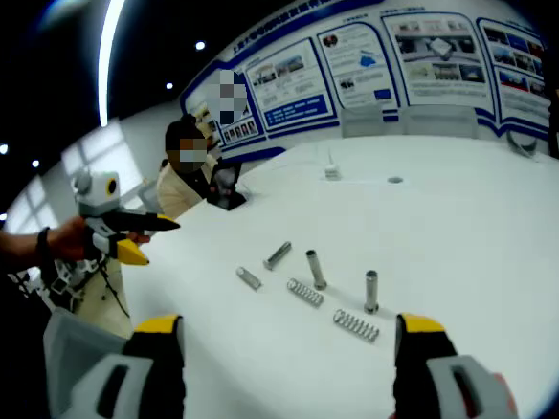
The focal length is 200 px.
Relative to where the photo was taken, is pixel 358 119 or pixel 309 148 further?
pixel 358 119

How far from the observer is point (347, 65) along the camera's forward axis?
1639mm

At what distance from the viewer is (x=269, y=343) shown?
18.5 cm

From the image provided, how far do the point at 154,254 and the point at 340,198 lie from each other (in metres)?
0.527

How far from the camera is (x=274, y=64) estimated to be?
215.2cm

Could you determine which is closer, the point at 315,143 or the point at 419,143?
the point at 419,143

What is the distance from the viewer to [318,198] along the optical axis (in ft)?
1.531

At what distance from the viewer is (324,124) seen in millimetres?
2259

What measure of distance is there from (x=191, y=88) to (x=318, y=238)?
4520mm

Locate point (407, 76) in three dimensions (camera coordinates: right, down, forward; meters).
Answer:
(1.183, -1.317, 1.315)

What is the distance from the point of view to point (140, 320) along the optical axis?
0.869ft

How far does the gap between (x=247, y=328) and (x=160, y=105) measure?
16.791 feet

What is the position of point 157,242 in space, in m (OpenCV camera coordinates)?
(-0.407, 0.102, 0.574)

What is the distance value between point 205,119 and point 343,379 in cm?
437.4

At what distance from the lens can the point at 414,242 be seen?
0.240m

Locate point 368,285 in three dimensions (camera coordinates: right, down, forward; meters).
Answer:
(0.082, 0.069, 0.161)

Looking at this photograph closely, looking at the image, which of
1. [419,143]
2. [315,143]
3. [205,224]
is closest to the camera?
[205,224]

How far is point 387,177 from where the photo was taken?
1.483 feet

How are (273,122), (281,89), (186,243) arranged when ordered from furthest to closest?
(273,122)
(281,89)
(186,243)

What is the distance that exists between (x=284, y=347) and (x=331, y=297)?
0.083 m

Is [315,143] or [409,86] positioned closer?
[315,143]

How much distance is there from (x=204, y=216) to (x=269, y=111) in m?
2.489

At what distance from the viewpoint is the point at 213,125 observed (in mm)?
3609
